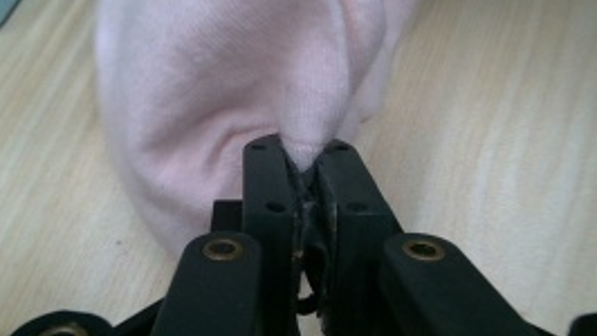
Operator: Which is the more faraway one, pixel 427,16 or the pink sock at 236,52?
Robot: Pixel 427,16
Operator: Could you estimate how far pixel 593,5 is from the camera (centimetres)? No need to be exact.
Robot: Around 16 cm
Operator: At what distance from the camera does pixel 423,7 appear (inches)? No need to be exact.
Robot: Around 6 in
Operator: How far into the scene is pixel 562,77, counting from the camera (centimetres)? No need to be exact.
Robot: Around 15 cm
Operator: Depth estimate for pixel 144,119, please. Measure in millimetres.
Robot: Around 93 mm
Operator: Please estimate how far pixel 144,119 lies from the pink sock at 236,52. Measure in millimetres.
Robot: Around 22 mm
